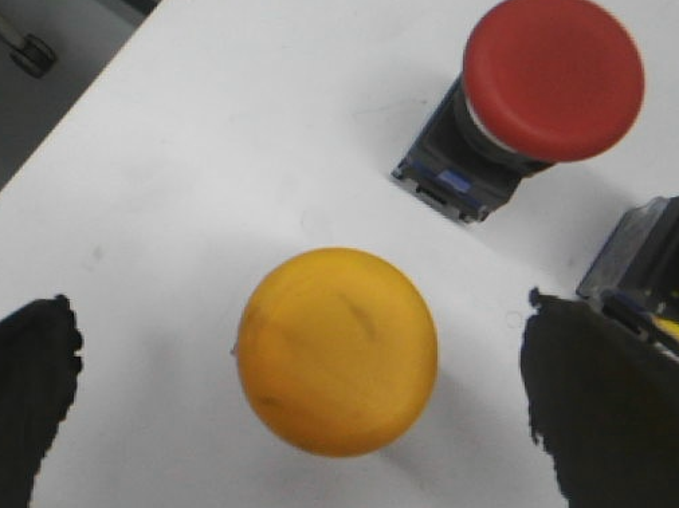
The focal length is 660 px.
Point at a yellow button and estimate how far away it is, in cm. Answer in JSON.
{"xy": [337, 341], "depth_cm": 12.3}
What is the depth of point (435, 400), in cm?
19.4
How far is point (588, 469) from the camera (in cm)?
8.7
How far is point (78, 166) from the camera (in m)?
0.201
